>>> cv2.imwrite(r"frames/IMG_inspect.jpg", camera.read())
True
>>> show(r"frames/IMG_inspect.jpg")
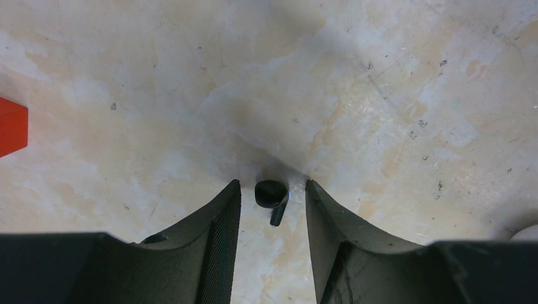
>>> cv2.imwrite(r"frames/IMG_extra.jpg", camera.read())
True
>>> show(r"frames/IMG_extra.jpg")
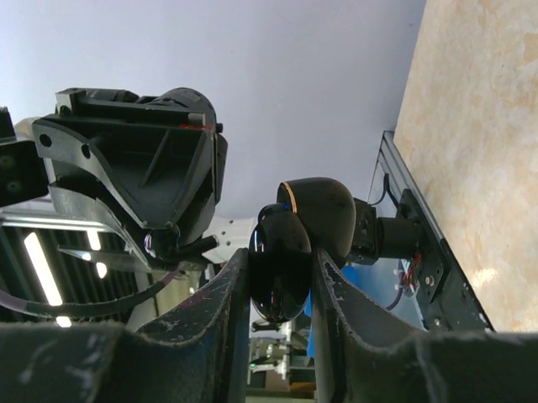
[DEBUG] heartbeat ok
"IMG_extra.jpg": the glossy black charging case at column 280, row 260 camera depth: 12.2 centimeters
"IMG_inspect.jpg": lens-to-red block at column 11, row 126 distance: 14.0 centimeters
